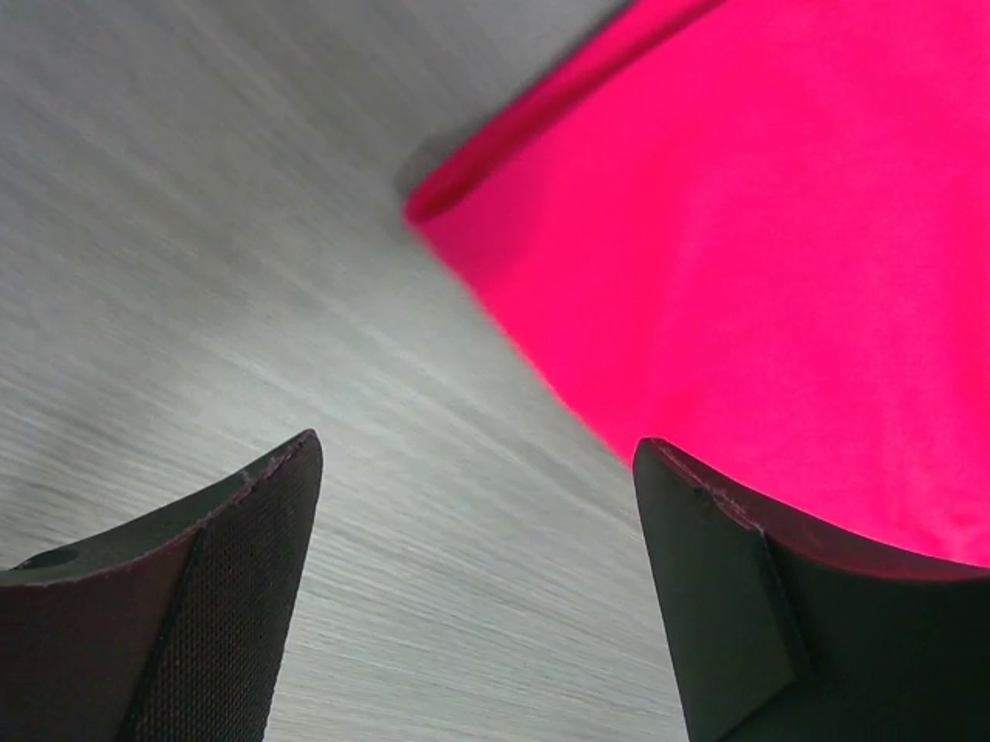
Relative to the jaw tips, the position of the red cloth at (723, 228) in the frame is higher.
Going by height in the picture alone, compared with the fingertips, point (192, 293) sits higher.
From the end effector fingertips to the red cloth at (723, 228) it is 13 centimetres.
